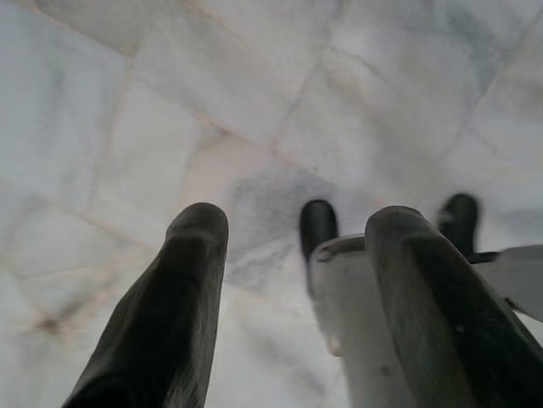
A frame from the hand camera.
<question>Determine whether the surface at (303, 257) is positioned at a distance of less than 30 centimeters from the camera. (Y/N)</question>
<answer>N</answer>
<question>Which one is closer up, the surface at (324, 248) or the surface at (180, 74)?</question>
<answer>the surface at (324, 248)</answer>
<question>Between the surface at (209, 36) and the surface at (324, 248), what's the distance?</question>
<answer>approximately 44.5 centimeters</answer>
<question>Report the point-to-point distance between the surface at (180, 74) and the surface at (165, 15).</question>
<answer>approximately 9.6 centimeters</answer>
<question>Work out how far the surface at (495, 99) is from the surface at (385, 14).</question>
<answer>approximately 24.7 centimeters</answer>
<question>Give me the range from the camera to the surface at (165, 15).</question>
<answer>approximately 57.0 centimeters</answer>
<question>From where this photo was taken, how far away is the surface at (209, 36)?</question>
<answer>approximately 57.7 centimeters</answer>
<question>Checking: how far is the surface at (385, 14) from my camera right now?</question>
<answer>approximately 58.0 centimeters</answer>
